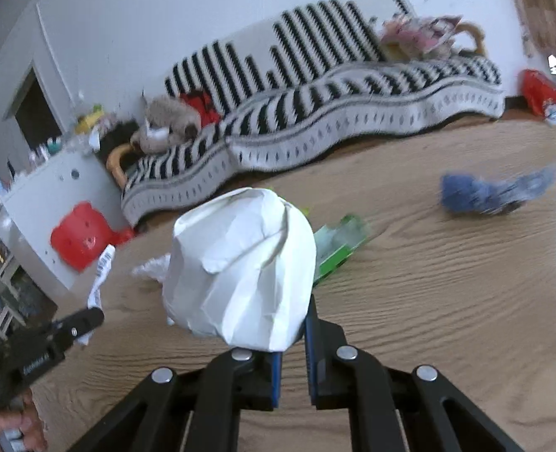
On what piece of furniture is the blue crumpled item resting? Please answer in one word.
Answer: Table
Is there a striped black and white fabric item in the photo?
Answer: Yes, a striped black and white fabric item is visible in the background.
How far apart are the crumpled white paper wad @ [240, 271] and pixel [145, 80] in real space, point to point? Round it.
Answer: A string stretched from the crumpled white paper wad @ [240, 271] to pixel [145, 80] would measure 176 cm.
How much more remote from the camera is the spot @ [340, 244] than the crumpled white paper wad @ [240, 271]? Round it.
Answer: From the camera, the spot @ [340, 244] is more distant than the crumpled white paper wad @ [240, 271] by 11 cm.
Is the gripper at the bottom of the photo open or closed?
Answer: The gripper is closed.
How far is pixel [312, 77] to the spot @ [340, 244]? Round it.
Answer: The spot @ [340, 244] lies at a distance from pixel [312, 77] of about 117 cm.
